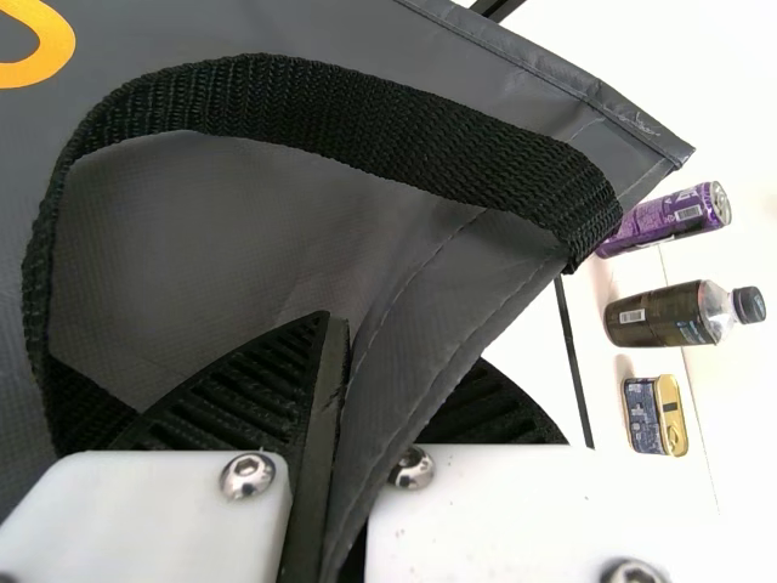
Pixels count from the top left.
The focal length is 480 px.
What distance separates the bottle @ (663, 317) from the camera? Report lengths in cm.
Approximately 56.1 centimetres.
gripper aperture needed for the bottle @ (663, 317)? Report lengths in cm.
Best guess: 7.3 centimetres.
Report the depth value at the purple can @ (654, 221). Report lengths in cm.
56.8 centimetres or so.
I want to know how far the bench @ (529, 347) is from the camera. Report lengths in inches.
Its depth is about 20.3 inches.
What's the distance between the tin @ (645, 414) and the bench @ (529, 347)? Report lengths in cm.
About 20.4 centimetres apart.
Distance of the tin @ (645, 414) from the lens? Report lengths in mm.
587 millimetres, roughly.
